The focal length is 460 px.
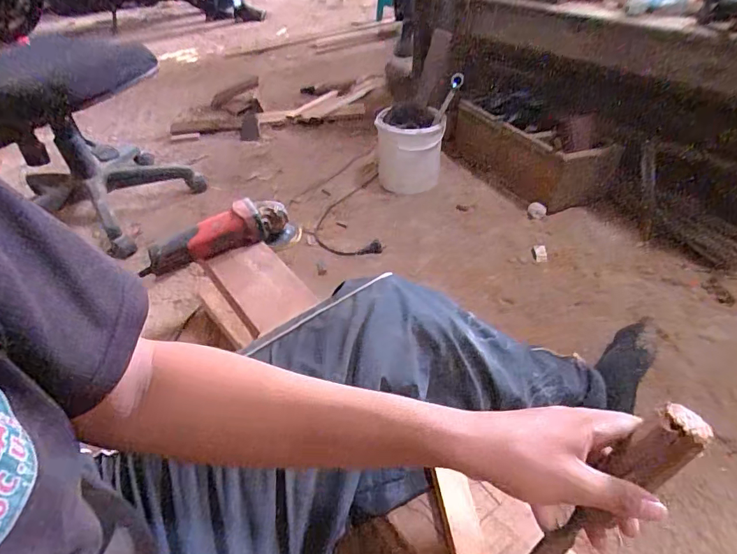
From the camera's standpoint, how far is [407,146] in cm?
121.5

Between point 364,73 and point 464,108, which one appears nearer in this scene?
point 464,108

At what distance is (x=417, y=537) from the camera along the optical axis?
0.452 m

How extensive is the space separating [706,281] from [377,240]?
2.340 feet

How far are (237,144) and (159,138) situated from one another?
17.71 inches

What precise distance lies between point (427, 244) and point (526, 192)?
12.45 inches

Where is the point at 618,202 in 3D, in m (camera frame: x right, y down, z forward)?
(0.601, -0.180, 1.119)

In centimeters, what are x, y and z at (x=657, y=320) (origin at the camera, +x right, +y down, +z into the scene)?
(55.3, 8.4, 88.9)

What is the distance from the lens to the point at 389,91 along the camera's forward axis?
2.056m

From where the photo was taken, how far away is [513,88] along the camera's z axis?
119.5cm

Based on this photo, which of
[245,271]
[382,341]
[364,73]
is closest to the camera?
[382,341]

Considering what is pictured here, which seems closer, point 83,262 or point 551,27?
point 83,262

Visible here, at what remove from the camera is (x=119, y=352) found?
0.983ft

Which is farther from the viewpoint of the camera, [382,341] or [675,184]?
[675,184]

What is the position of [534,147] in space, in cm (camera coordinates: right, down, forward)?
(43.1, -33.6, 120.6)

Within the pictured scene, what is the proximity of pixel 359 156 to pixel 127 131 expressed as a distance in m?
1.153

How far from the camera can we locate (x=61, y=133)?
121.3cm

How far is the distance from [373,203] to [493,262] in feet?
1.190

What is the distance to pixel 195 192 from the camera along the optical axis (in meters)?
1.470

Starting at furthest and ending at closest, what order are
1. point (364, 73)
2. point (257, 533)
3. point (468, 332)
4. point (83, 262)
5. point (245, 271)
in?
point (364, 73), point (245, 271), point (468, 332), point (257, 533), point (83, 262)

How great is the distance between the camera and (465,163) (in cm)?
134.0

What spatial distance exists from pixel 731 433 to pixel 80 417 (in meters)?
0.917

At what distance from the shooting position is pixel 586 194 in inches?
45.18
